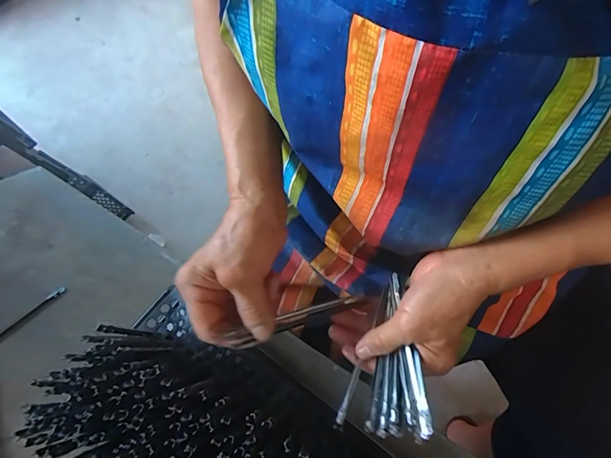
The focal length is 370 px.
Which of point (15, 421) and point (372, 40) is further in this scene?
point (15, 421)

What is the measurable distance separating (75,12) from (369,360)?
5.605 feet

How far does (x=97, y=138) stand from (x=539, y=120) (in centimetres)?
139.6

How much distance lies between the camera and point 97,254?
0.49 metres

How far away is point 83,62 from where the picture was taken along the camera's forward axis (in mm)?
1383

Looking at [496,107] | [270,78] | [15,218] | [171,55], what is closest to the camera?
[496,107]

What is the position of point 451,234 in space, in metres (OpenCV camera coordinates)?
(0.114, 0.005, 0.278)

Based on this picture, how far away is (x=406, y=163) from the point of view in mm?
235

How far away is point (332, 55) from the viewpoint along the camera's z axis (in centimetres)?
19.4

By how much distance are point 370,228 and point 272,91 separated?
0.425ft

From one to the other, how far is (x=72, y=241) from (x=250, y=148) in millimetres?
327

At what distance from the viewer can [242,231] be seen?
0.28m

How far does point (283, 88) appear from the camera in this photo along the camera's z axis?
24.0cm

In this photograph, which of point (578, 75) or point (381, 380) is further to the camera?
point (381, 380)

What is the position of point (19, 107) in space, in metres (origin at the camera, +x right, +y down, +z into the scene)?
(-0.954, -0.411, 1.356)

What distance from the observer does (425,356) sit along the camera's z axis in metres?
0.28

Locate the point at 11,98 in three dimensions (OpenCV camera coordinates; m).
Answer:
(-0.992, -0.444, 1.372)

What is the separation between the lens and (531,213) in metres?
0.23

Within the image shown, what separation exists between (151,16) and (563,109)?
1583 millimetres

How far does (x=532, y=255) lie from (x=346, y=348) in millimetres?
168

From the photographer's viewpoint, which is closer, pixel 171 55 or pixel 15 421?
pixel 15 421

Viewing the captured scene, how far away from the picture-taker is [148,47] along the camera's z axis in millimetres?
1375

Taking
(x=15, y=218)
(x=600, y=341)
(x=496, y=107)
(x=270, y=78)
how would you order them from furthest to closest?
(x=15, y=218) → (x=600, y=341) → (x=270, y=78) → (x=496, y=107)
